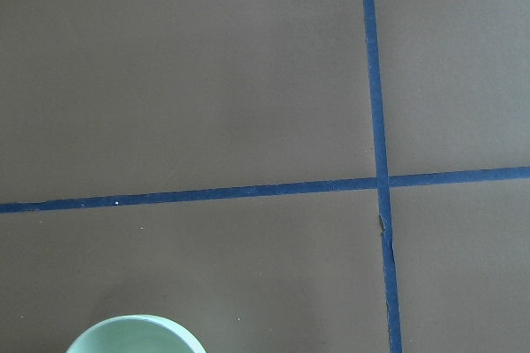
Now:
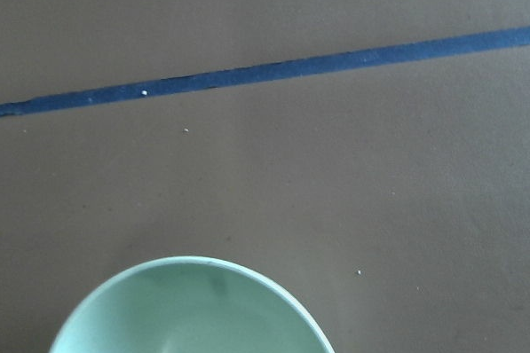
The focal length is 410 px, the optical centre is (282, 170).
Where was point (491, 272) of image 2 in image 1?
[311, 322]
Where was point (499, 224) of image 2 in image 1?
[316, 294]
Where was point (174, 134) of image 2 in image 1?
[134, 230]
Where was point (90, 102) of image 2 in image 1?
[82, 206]
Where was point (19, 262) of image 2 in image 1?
[36, 304]
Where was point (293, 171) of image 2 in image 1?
[203, 257]
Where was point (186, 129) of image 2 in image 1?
[142, 228]
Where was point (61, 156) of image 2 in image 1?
[64, 239]
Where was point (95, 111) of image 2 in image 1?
[85, 212]
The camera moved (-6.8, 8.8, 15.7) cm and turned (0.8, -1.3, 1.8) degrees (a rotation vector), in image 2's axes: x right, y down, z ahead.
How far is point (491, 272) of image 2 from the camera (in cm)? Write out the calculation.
Match in image 1: (311, 322)
Lens distortion: small
Corrected for the turn = (311, 322) rotated by (-0.8, 1.3, -1.8) degrees = (325, 328)
Shift in x = 325 - 491 = -166 px
Pixels from centre = 325 - 282 = 43 px
Depth = (focal length · move right - pixels from centre · move ahead) / shift = (410 · (-6.8) - 43 · 15.7) / (-166) = (-2788 - 675.1) / (-166) = -3463.1 / (-166) = 20.9 cm
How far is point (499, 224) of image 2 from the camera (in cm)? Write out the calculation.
Match in image 1: (316, 294)
Lens distortion: small
Corrected for the turn = (316, 294) rotated by (-0.8, 1.3, -1.8) degrees = (330, 299)
Shift in x = 330 - 499 = -169 px
Pixels from centre = 330 - 282 = 48 px
Depth = (focal length · move right - pixels from centre · move ahead) / shift = (410 · (-6.8) - 48 · 15.7) / (-169) = (-2788 - 753.6) / (-169) = -3541.6 / (-169) = 21.0 cm
